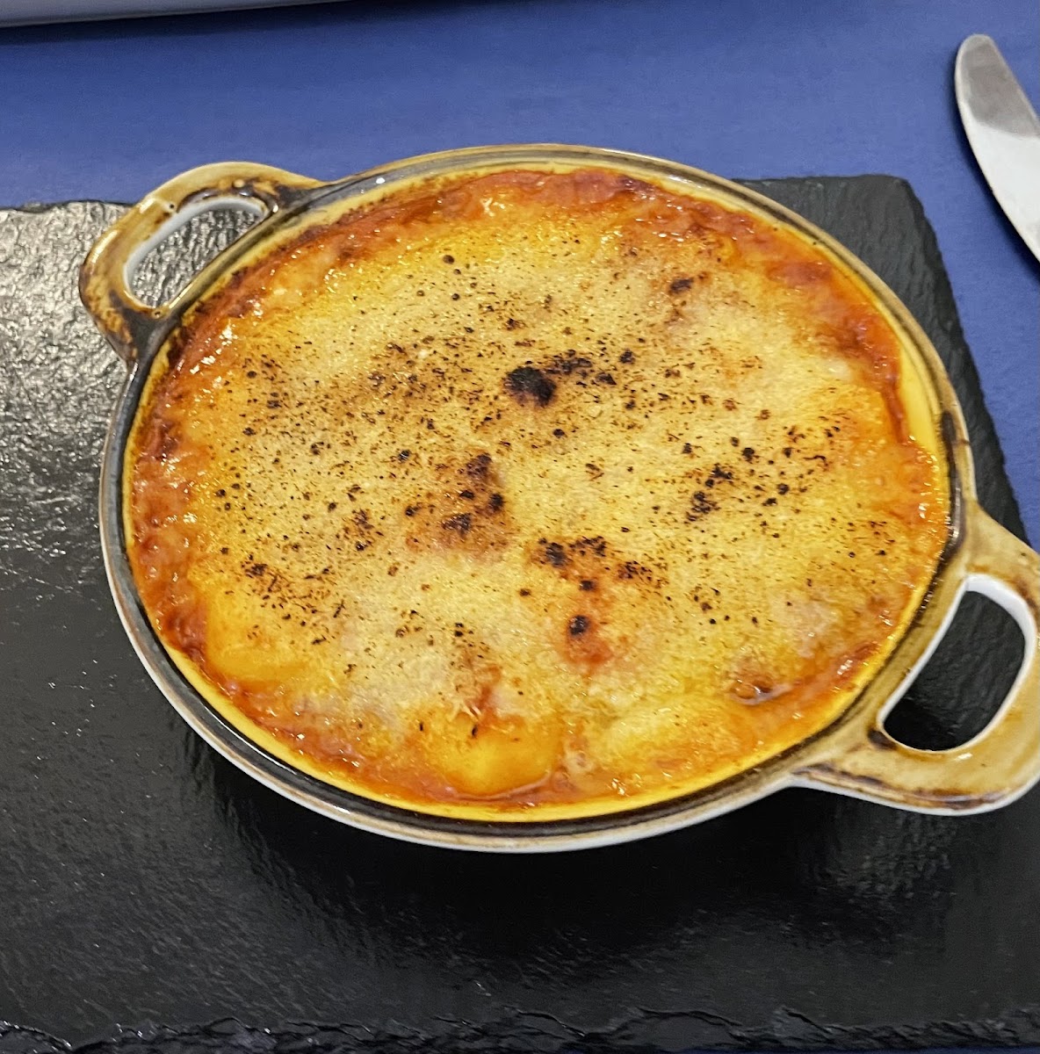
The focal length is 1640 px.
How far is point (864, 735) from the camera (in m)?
0.275
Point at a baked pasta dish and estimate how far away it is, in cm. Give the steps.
Position in the image: (534, 494)
Edges: (123, 513), (939, 475)
Span in pixels = sqrt((939 - 123)**2 + (513 - 475)**2) = 817 px
True span ~ 15.1 cm
Distance = focal length * true span / span in pixels = 1640 * 15.1 / 817 = 30.3 cm
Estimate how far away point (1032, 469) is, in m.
0.372
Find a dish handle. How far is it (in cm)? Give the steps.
Position in the image: (159, 227)
Edges: (90, 311), (269, 165)
Span in pixels = sqrt((269 - 90)**2 + (311 - 165)**2) = 231 px
True span ~ 4.6 cm
Distance = focal length * true span / span in pixels = 1640 * 4.6 / 231 = 32.7 cm
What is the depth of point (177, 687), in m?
0.286
